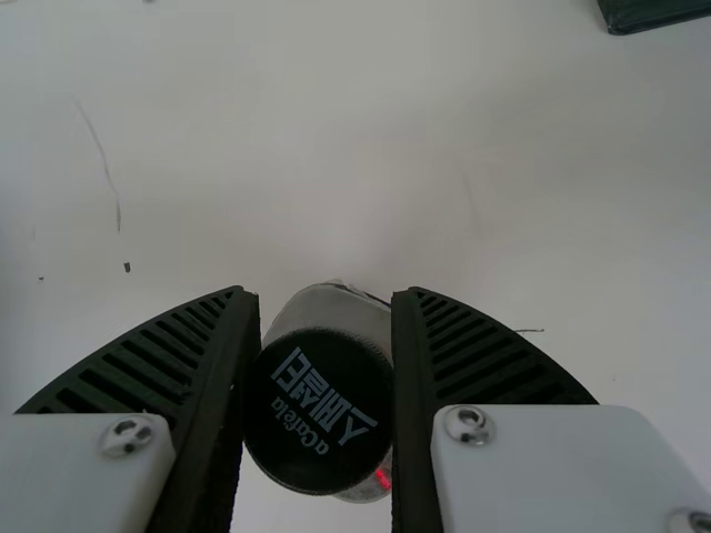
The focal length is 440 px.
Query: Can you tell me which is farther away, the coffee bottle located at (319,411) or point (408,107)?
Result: Point (408,107)
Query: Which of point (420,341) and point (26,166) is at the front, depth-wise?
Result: Point (420,341)
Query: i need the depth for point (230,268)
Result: 28.0 cm
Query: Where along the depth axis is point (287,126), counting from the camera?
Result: 29.6 cm
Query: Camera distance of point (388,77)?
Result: 30.0 cm
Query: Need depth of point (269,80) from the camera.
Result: 30.3 cm
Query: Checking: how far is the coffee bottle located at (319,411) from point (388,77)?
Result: 25.7 cm
